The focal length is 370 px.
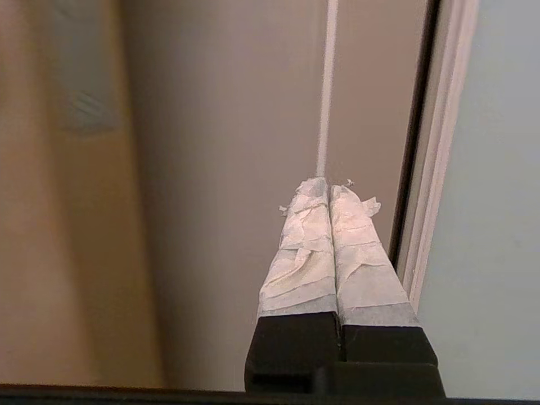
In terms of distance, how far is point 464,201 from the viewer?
44.2cm

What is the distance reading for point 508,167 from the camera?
1.359 feet

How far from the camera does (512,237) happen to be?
1.462 ft

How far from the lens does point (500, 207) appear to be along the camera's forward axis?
0.435 meters

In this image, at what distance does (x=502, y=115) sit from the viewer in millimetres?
394

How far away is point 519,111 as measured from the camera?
389 mm

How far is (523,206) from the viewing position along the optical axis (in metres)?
0.428

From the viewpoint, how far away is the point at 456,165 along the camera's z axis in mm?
424

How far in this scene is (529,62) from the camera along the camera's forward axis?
1.209 feet
